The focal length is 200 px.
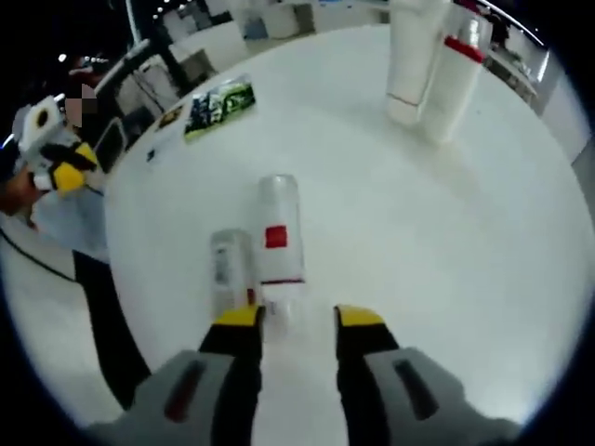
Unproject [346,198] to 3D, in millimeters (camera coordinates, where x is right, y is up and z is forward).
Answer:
(40, 19, 158)

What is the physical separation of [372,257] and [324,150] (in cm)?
11.0

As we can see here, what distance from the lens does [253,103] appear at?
22.2 cm

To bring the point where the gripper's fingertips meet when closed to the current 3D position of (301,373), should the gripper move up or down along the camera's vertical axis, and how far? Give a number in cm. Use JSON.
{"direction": "down", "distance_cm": 5.8}

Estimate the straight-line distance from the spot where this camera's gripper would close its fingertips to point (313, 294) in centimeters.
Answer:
0.6

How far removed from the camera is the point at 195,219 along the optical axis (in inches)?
6.86

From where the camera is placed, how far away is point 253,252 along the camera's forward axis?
127 mm

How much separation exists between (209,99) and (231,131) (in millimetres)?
131

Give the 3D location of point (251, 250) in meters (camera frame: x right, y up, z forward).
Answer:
(-0.032, -0.020, 0.128)

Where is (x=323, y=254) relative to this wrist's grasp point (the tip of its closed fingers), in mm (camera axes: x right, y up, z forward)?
(7, 30, 16)

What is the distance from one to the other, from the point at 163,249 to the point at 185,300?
63 mm

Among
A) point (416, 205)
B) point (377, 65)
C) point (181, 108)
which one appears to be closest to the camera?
point (416, 205)

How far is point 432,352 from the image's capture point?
98 mm

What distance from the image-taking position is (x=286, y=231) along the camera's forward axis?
0.411 feet

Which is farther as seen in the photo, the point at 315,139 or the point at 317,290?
the point at 315,139

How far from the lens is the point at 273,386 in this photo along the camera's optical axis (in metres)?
0.11

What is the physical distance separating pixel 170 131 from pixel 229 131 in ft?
0.47

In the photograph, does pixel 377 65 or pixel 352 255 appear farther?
pixel 377 65

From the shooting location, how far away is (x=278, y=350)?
12.0 centimetres

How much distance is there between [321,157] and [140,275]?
236mm

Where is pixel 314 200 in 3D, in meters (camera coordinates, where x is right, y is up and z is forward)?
(0.014, 0.017, 0.162)

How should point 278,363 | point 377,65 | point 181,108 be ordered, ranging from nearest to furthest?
point 278,363
point 377,65
point 181,108

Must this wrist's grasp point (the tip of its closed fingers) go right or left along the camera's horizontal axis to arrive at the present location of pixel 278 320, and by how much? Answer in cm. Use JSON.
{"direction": "left", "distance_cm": 2.4}

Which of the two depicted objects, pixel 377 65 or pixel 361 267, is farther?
pixel 377 65

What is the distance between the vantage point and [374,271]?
0.435 ft

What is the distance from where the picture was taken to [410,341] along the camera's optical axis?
107mm

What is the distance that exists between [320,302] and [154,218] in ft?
0.67
